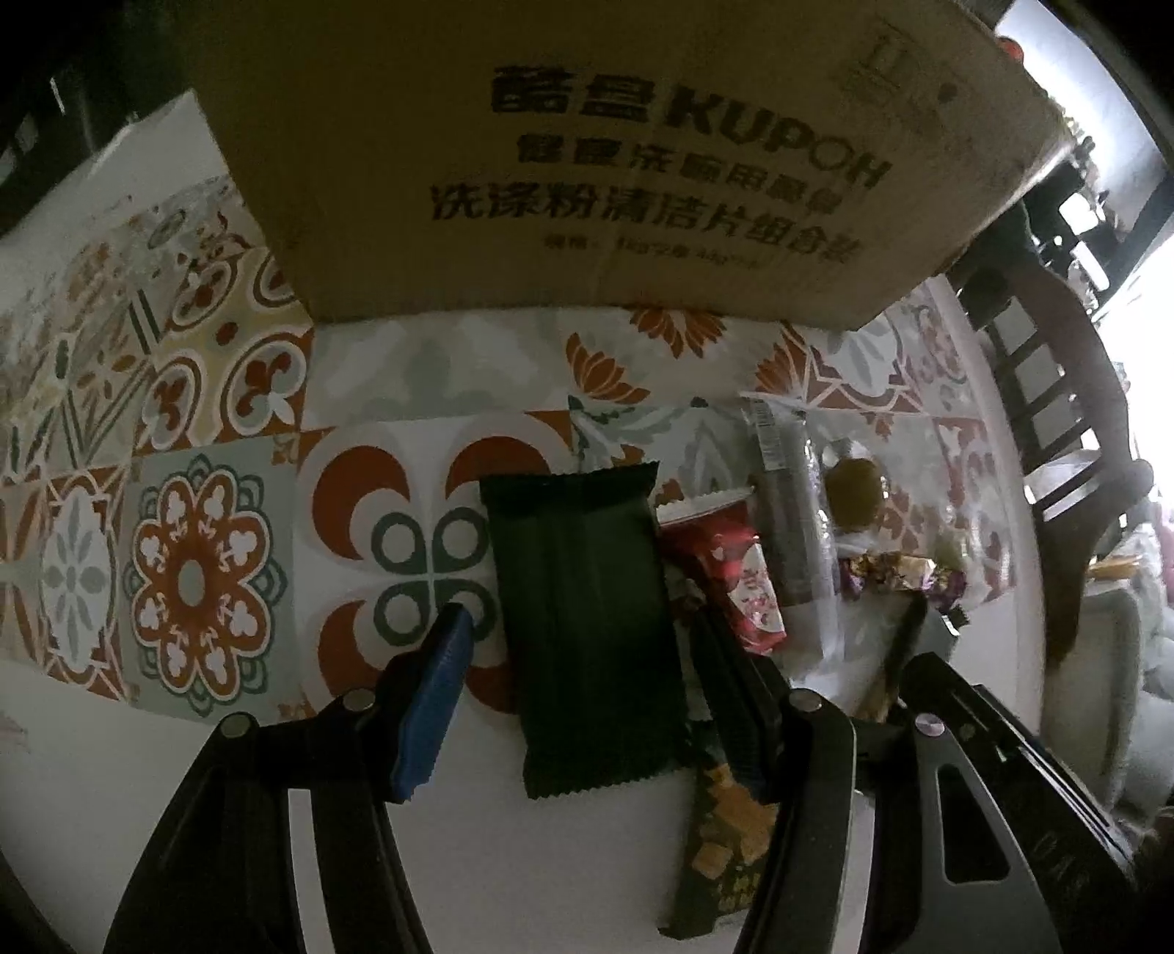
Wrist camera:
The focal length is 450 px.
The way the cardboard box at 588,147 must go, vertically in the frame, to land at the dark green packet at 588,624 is down.
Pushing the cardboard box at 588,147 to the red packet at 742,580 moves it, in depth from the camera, farther
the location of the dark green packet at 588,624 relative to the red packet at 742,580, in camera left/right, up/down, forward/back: 4.3cm to the left, 1.1cm down and 0.0cm forward
